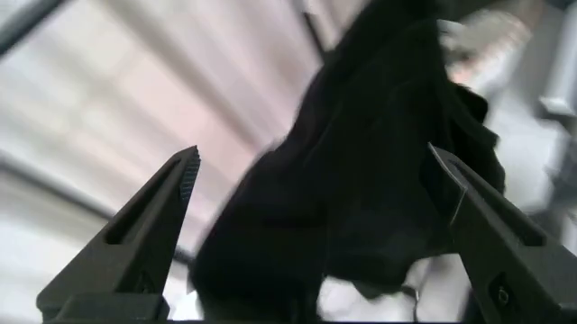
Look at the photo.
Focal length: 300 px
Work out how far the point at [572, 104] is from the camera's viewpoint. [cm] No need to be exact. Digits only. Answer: 101
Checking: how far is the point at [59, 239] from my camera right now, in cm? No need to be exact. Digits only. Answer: 85
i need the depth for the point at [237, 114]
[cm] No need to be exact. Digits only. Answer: 124
